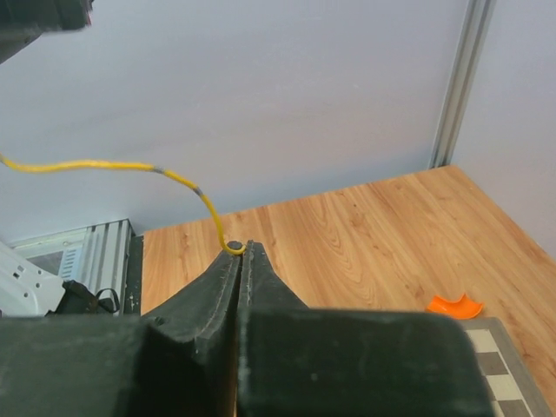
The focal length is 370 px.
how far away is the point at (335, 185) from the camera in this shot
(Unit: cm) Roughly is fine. 88 centimetres
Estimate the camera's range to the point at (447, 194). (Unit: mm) 793 millimetres
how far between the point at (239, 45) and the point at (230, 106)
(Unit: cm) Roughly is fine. 11 centimetres
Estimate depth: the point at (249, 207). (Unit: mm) 859 millimetres
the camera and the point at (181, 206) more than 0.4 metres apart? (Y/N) Y
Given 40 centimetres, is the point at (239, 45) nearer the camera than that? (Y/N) N
